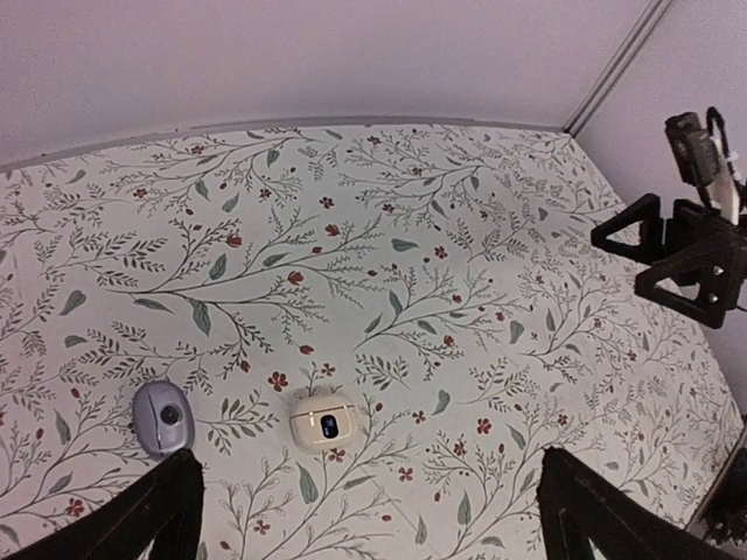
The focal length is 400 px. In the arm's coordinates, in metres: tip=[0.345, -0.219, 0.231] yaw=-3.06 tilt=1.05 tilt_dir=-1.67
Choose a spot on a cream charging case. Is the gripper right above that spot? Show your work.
Cream charging case: pixel (322, 420)
Spot straight below the gripper: (285, 492)
Error right in the image ≈ 0.024 m
Error up in the image ≈ 0.058 m
Image right, in the arm's axes = (cos(yaw), sin(yaw)) = (cos(-3.06), sin(-3.06)) = (-0.997, -0.082)
Image up, in the arm's axes = (-sin(yaw), cos(yaw)) = (0.082, -0.997)
Move = error right · image right + error up · image up = 0.024 · (-0.997, -0.082) + 0.058 · (0.082, -0.997) = (-0.019, -0.060) m
New position = tip + move = (0.345, -0.219) + (-0.019, -0.060) = (0.326, -0.279) m
Distance to move = √((-0.019)² + (-0.060)²) = 0.063 m
Lined up (within 0.02 m)? 0.063 ≥ 0.02, so no
